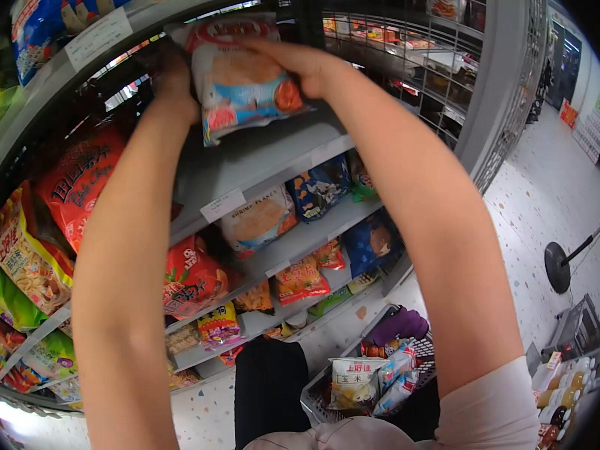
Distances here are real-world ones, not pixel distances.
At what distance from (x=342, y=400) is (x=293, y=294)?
381 mm

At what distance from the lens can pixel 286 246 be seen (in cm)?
46.1

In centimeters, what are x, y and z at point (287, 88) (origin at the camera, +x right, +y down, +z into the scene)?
(-1.3, -16.3, 24.0)

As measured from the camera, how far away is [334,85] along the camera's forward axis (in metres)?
0.21

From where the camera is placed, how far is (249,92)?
0.713ft

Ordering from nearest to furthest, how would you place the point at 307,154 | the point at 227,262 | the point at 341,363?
the point at 307,154
the point at 227,262
the point at 341,363

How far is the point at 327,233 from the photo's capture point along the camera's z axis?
0.47 meters

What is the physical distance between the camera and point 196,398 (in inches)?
28.83

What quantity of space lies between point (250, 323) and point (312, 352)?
1.263 feet

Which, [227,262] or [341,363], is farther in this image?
[341,363]

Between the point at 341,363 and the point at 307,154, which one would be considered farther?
the point at 341,363

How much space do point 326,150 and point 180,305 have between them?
302 millimetres

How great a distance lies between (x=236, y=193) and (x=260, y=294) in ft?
1.34

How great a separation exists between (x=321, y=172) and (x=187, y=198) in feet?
0.81

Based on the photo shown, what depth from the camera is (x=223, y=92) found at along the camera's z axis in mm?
205

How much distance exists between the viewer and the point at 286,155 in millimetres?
288

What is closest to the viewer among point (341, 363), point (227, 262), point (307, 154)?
point (307, 154)

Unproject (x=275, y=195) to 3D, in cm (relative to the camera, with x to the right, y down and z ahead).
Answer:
(-4.1, -5.0, 39.2)

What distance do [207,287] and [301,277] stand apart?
1.023 ft

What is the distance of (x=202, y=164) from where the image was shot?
0.30m

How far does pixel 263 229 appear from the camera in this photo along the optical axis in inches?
16.48

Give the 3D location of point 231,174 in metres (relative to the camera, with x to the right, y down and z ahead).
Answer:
(-0.088, -0.066, 0.287)
